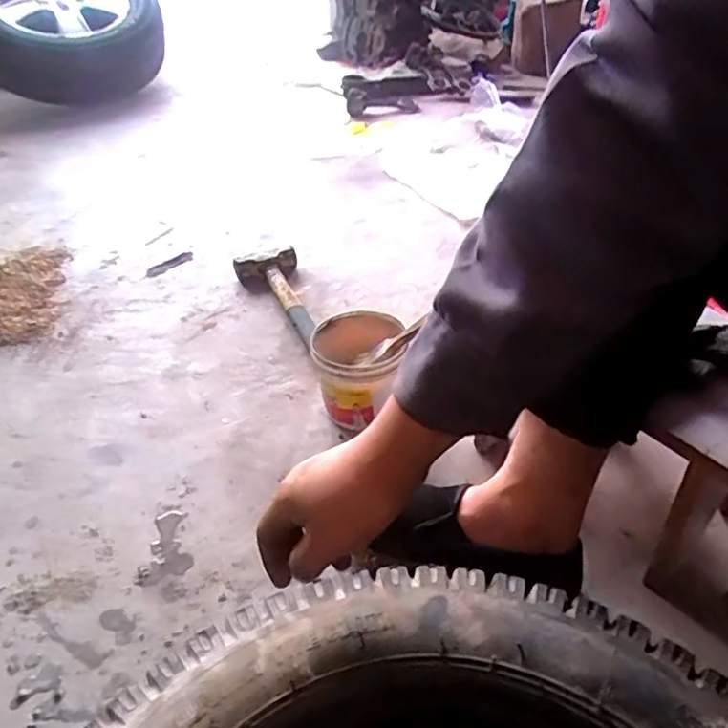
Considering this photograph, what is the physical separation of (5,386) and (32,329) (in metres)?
0.12

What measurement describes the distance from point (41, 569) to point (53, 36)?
5.482 feet

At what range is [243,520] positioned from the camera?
2.268 ft

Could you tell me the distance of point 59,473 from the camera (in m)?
0.76

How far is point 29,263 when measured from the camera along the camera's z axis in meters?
1.16

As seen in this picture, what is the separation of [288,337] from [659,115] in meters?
0.73

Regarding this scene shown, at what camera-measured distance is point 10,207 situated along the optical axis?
1374 mm

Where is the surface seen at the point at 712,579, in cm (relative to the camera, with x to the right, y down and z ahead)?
(34.3, 21.2, 59.7)

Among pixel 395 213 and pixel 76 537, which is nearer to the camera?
pixel 76 537

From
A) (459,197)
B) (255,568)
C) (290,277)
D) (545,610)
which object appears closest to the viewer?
(545,610)

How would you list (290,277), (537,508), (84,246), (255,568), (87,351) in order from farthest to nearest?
1. (84,246)
2. (290,277)
3. (87,351)
4. (255,568)
5. (537,508)

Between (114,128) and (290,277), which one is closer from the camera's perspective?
(290,277)

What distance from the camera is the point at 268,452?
30.19 inches

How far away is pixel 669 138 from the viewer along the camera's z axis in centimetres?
28.0

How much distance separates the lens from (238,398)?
2.794 feet

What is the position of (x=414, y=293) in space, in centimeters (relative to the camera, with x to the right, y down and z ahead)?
(8.6, -12.1, 104.5)

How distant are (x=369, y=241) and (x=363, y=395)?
0.56 m

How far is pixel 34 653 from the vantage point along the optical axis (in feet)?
1.91

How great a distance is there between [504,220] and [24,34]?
1783mm

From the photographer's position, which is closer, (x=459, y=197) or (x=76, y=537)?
(x=76, y=537)

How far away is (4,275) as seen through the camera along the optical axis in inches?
43.14

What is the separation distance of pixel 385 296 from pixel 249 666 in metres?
0.70

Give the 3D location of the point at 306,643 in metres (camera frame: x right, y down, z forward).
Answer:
(-0.042, 0.205, 0.445)
